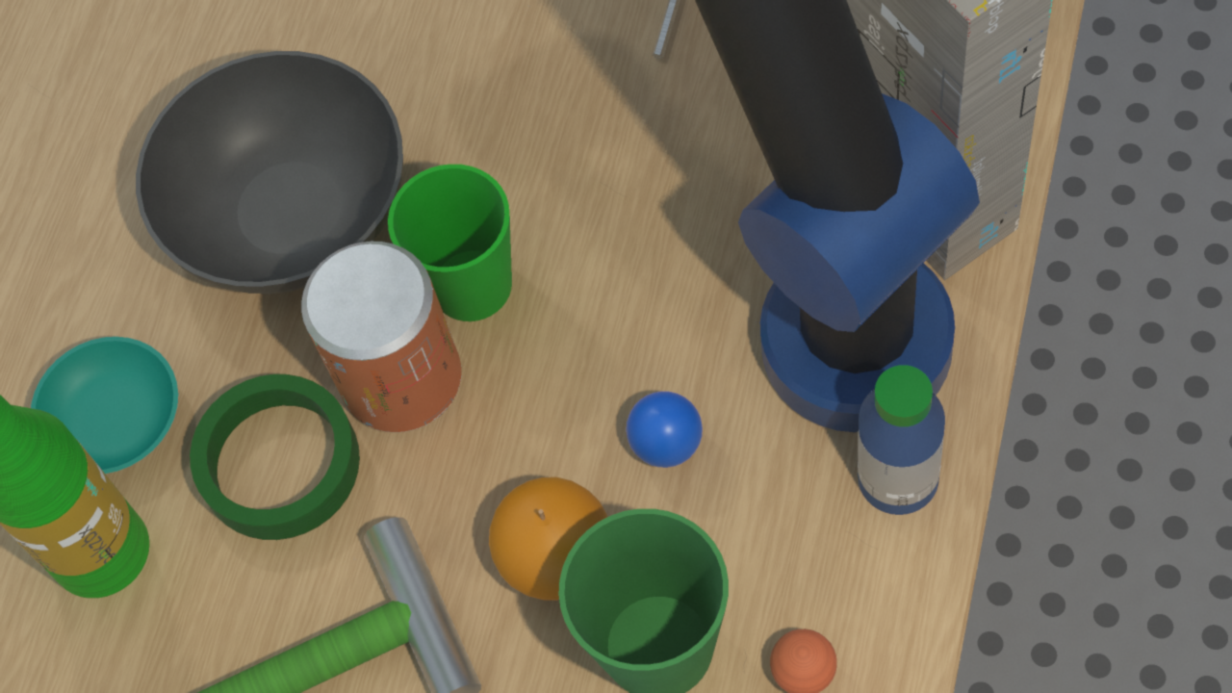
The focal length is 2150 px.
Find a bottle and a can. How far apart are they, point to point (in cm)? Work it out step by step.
Bottle: at (900, 442), depth ~ 114.1 cm
Can: at (382, 336), depth ~ 118.1 cm
Difference across the image ~ 28.5 cm
Depth difference = 118.1 - 114.1 = 4.0 cm
Total distance = sqrt(difference across the image**2 + depth difference**2) = sqrt(28.5**2 + 4.0**2) = 28.8 cm
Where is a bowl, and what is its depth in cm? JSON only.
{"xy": [112, 398], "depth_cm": 130.0}
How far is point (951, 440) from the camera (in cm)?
124.1
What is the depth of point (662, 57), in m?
1.37
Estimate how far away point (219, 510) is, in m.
1.24
